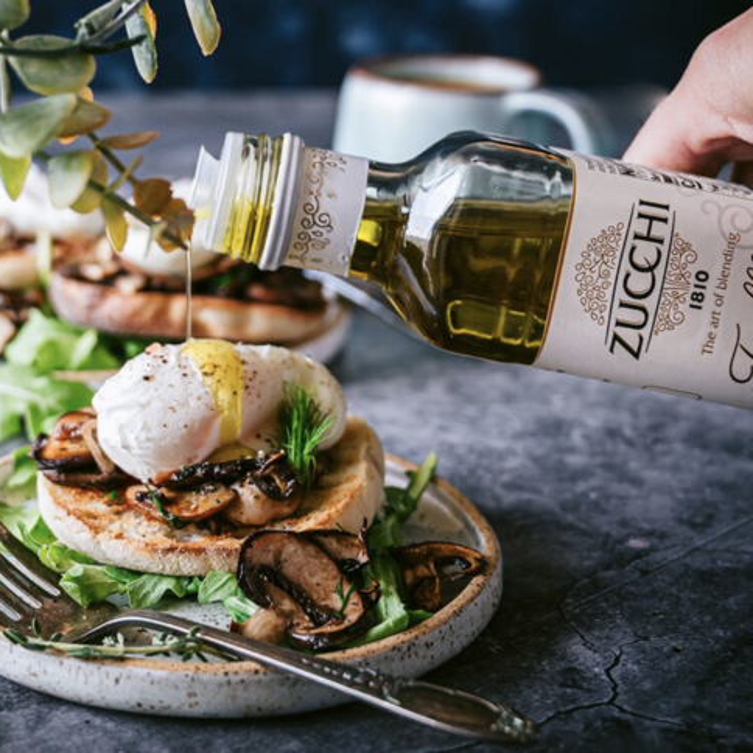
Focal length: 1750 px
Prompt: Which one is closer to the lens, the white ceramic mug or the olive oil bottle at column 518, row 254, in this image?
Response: The olive oil bottle.

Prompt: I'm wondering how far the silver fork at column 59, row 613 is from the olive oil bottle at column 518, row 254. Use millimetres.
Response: About 160 millimeters.

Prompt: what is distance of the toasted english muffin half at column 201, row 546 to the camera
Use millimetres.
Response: About 494 millimeters.

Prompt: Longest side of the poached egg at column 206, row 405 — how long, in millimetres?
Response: About 72 millimeters.

